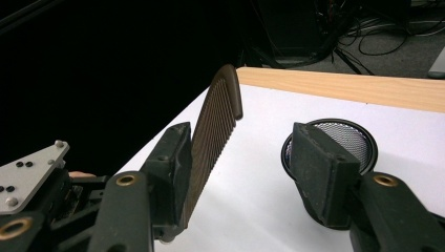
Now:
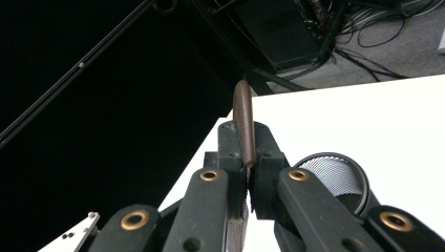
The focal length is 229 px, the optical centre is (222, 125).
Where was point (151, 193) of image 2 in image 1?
[123, 146]
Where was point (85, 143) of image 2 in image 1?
[63, 77]
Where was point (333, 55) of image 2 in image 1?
[332, 53]
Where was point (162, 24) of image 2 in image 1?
out of view
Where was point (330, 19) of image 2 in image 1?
[338, 17]
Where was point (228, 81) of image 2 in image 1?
[225, 53]
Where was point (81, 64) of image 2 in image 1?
out of view
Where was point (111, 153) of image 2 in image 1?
[90, 95]
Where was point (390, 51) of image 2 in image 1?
[386, 64]
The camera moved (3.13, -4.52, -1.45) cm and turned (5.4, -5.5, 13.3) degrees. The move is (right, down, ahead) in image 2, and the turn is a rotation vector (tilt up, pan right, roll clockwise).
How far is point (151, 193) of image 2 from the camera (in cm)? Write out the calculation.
Same point in image 1: (123, 146)
Lens distortion: small
Without the rotation = (123, 146) rotated by (-5.4, 5.5, -13.3) degrees = (156, 186)
Disparity in y = 186 - 193 = -7 px, too small to triangulate
Estimated depth ~ 127.8 cm
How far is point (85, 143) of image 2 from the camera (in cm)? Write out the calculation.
Same point in image 1: (63, 77)
Lens distortion: small
Without the rotation = (63, 77) rotated by (-5.4, 5.5, -13.3) degrees = (91, 134)
Disparity in y = 134 - 143 = -9 px, too small to triangulate
Estimated depth ~ 105.8 cm
